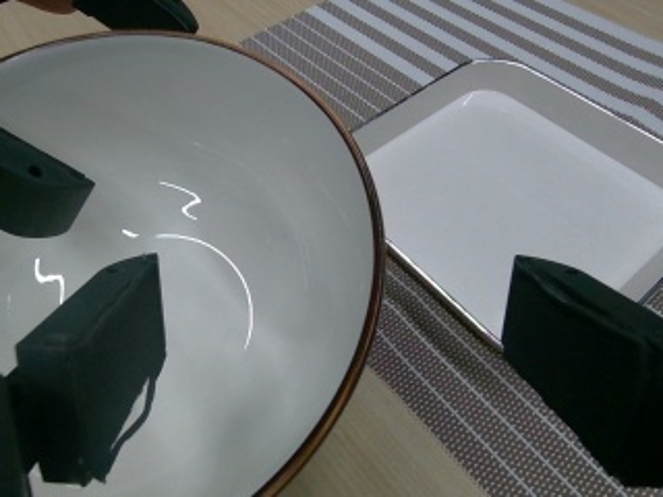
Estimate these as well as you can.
Between the point at x=653, y=464 and the tray near x=527, y=197, how much farther out is the latter? (Unit: millimeters) No need to be exact. Close to 175 millimeters.
Quick one: the point at x=233, y=32 nearer the lens than the mat near x=479, y=415? Return a boolean. False
Of the point at x=307, y=148 and the point at x=537, y=145, which one is farther from the camera? Probably the point at x=537, y=145.
Do you think the point at x=407, y=133 or the point at x=452, y=232 is closer to the camera? The point at x=452, y=232, by the look of it.
What distance separates the tray near x=527, y=197 from the point at x=653, y=464? (Unit: millimeters) No need to be exact. roughly 193 millimeters
At what distance from the camera does the point at x=506, y=206 appear? (Unit: millimeters) No need to be exact. That's 241 millimeters.
